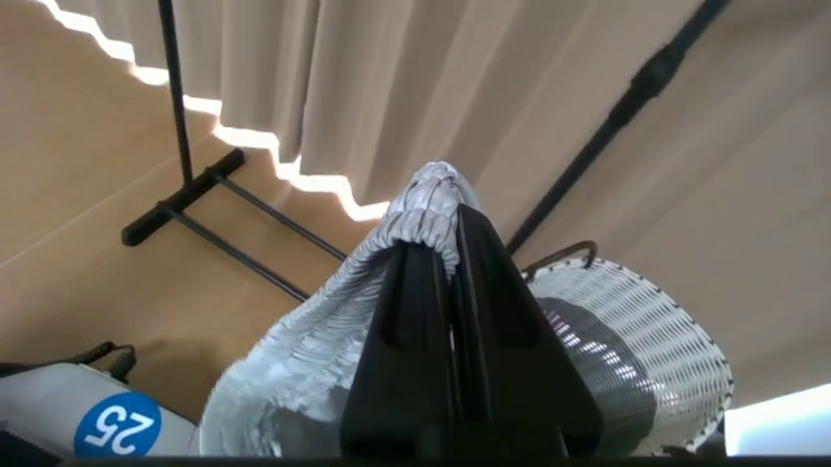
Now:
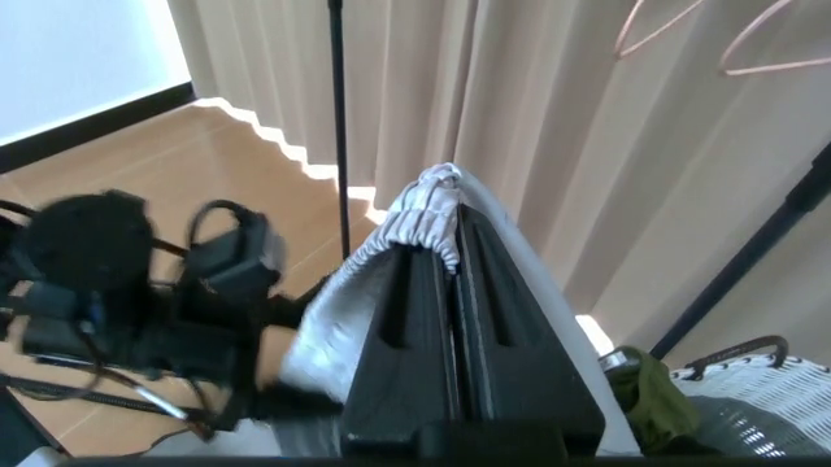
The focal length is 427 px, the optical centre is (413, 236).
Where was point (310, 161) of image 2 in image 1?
[139, 62]
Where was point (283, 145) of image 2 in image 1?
[101, 39]
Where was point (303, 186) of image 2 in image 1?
[131, 91]
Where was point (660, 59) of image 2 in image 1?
out of view
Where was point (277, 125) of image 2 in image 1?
[87, 12]
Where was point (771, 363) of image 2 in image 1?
[584, 265]
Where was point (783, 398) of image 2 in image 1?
[588, 293]
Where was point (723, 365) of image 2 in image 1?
[549, 268]
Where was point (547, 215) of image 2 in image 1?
[408, 136]
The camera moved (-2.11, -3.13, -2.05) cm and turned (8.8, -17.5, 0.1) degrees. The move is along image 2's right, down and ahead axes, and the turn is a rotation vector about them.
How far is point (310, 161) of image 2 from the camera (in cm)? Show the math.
Match in image 1: (139, 62)
Lens distortion: small
Corrected for the turn = (139, 62) rotated by (-8.8, 17.5, -0.1) degrees = (305, 152)
Disparity in y = 152 - 161 = -9 px, too small to triangulate
Depth ~ 141.1 cm
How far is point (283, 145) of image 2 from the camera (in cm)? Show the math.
Match in image 1: (101, 39)
Lens distortion: small
Corrected for the turn = (101, 39) rotated by (-8.8, 17.5, -0.1) degrees = (279, 136)
Disparity in y = 136 - 145 = -9 px, too small to triangulate
Depth ~ 146.1 cm
